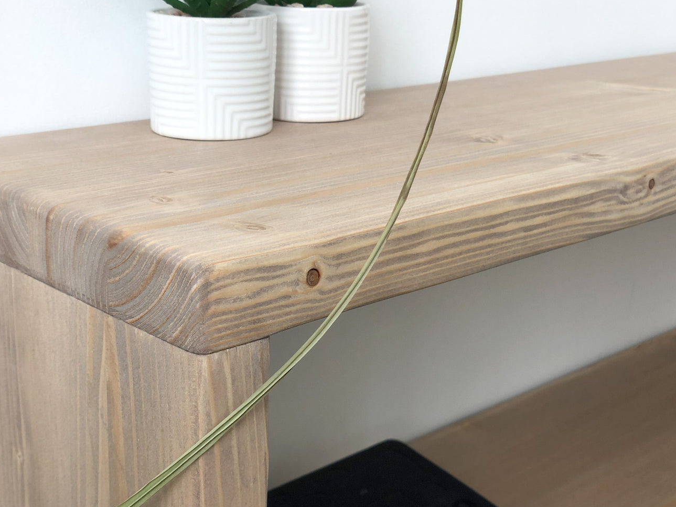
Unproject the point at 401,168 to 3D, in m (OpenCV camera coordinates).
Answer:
(0.04, -0.05, 0.47)

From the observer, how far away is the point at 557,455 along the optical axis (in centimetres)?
95

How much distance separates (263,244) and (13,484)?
10.8 inches

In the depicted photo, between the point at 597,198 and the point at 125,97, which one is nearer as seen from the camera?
the point at 597,198

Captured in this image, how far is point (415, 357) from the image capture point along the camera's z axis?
0.93 m

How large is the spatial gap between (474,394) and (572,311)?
0.70 feet

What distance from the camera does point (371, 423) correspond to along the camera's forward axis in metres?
0.92

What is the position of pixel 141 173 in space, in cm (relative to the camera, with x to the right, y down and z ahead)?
(-12, -5, 46)

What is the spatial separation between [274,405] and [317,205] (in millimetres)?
451

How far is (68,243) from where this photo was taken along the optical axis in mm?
375

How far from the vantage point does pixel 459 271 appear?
41 centimetres

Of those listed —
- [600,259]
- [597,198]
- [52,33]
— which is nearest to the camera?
[597,198]

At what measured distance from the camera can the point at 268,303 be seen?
33cm

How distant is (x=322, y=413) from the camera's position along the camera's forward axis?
2.82 feet

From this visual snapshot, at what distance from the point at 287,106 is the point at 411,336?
399 millimetres

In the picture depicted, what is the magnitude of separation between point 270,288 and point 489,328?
72 centimetres

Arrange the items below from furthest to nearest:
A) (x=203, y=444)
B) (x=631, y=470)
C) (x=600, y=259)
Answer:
(x=600, y=259) → (x=631, y=470) → (x=203, y=444)

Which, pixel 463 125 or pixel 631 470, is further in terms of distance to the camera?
pixel 631 470

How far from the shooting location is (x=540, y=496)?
2.86 feet

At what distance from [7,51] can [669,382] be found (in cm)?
99

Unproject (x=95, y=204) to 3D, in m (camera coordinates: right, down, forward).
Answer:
(-0.12, -0.03, 0.39)

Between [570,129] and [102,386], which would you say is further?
[570,129]

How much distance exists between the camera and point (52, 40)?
0.57 metres
